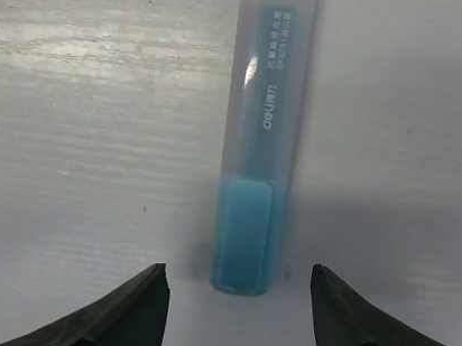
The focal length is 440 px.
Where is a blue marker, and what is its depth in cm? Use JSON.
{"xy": [262, 134], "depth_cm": 14.6}
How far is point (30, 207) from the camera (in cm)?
16.7
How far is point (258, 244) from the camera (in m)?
0.15
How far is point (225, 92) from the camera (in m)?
0.15
